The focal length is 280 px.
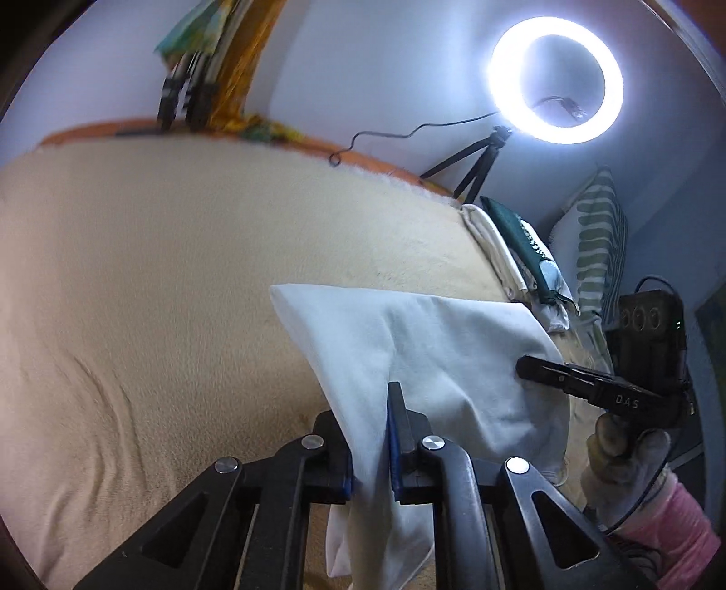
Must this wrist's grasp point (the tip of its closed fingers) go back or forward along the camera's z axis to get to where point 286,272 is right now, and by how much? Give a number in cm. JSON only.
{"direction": "forward", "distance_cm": 7.1}

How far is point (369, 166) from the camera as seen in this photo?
0.408 metres

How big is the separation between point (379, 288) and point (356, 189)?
162 millimetres

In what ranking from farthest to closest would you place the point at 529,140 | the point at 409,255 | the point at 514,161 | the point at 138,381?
the point at 514,161 → the point at 529,140 → the point at 409,255 → the point at 138,381

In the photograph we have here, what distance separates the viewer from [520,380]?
0.200 m

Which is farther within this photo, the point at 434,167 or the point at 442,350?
the point at 434,167

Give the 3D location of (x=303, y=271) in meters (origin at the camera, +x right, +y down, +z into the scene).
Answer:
(-0.050, -0.033, 0.211)

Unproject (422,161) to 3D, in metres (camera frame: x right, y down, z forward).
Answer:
(0.108, -0.300, 0.482)

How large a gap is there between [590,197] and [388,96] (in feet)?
2.353

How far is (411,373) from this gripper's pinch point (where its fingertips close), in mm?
35

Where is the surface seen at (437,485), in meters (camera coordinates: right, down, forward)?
(0.020, 0.048, 0.066)

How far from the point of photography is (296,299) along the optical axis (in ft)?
0.410

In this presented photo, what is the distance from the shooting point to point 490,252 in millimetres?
408

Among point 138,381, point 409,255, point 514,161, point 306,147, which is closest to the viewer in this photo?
point 138,381

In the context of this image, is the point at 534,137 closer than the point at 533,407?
No

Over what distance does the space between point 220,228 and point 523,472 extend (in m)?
0.237

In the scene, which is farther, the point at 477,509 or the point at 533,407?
the point at 533,407

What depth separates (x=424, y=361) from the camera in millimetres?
165

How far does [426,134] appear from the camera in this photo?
16.77 inches

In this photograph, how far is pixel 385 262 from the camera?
269mm

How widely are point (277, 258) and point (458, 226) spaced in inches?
13.00

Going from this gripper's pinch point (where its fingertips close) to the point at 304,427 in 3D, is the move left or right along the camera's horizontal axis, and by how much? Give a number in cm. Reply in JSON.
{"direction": "left", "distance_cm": 3.6}

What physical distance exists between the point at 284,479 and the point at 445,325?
0.496 ft

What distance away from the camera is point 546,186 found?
2.054 feet

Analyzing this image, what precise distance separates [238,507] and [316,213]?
0.255m

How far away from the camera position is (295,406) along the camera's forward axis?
0.150m

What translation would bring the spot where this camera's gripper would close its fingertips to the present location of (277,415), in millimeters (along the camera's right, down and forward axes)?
(-50, 21, 11)
